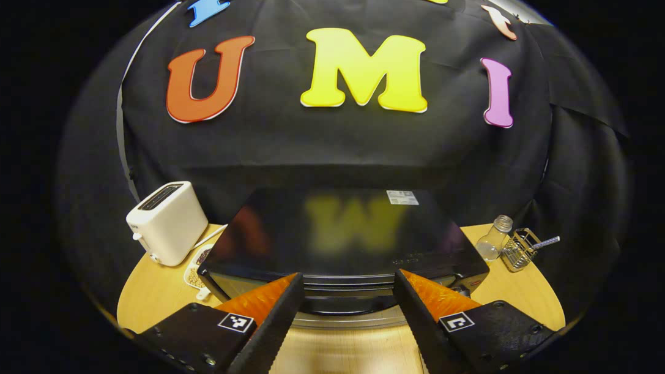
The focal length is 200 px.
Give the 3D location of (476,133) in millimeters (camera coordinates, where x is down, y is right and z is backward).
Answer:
(-184, 416, -441)

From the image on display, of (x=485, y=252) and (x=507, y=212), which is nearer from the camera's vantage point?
(x=485, y=252)

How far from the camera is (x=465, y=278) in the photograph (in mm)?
139

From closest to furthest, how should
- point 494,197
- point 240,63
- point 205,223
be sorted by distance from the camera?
point 240,63
point 205,223
point 494,197

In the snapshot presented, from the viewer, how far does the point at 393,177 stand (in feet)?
1.65

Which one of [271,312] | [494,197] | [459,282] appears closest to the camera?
[271,312]

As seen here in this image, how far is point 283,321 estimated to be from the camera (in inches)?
3.43

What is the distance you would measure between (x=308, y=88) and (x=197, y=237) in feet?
1.65

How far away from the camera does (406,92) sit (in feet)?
1.34

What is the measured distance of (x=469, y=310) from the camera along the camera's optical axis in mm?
58

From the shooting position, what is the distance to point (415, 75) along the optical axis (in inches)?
15.17

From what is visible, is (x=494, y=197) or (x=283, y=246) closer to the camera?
(x=283, y=246)

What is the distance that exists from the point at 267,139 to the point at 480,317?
1.673 feet

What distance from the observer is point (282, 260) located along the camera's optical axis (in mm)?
170

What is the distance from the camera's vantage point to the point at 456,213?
56.4 centimetres

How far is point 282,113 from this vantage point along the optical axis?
1.416 feet

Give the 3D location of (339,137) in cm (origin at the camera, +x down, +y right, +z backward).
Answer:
(-13.7, 1.5, -46.2)

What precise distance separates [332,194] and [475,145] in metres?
0.48

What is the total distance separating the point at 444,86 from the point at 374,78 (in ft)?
0.63

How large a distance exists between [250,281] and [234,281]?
20 mm

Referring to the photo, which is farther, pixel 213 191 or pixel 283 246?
pixel 213 191

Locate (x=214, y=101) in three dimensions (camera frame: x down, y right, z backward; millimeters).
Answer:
(-255, -317, -400)

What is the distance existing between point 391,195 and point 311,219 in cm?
13.8
